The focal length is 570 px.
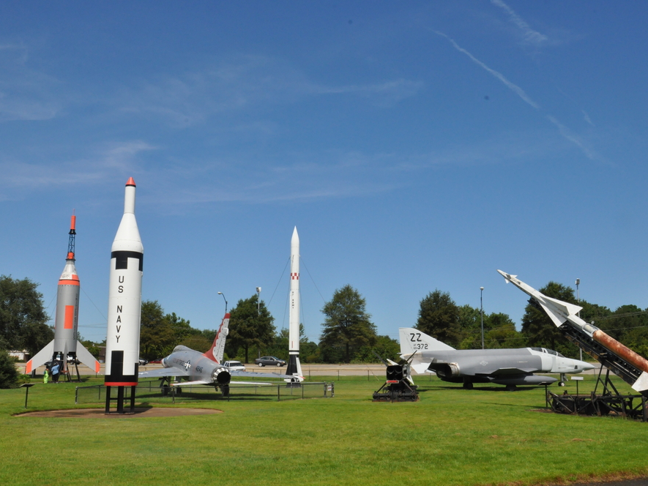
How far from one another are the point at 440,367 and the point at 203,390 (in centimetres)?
1573

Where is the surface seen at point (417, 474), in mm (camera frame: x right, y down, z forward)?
(1923, 4754, 11708)

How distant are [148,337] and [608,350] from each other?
212 ft

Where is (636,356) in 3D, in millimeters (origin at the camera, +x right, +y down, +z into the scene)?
(11397, 4154, 20706)

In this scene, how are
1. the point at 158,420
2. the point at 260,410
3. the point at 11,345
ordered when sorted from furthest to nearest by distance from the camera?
the point at 11,345, the point at 260,410, the point at 158,420

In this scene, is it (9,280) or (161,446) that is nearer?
(161,446)

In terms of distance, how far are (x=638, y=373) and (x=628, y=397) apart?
1150 millimetres

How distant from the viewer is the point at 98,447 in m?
14.6

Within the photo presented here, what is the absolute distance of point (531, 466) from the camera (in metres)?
12.5

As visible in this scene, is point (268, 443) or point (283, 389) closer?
point (268, 443)

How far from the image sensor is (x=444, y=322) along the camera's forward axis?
70241 mm

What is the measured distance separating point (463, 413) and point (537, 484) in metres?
11.1

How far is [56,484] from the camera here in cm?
1072

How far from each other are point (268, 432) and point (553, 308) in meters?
12.4

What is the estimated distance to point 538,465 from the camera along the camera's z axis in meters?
12.5

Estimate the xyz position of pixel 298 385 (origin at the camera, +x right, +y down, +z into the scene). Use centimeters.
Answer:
(-138, 767, 3083)

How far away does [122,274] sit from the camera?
2275 centimetres

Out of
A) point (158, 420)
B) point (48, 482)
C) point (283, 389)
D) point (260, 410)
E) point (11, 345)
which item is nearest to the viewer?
point (48, 482)

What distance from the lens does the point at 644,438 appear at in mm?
15840

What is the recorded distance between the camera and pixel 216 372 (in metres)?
31.0

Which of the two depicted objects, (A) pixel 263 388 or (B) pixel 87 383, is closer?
(A) pixel 263 388

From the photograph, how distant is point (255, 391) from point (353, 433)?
58.9 ft

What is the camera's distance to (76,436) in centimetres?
1635
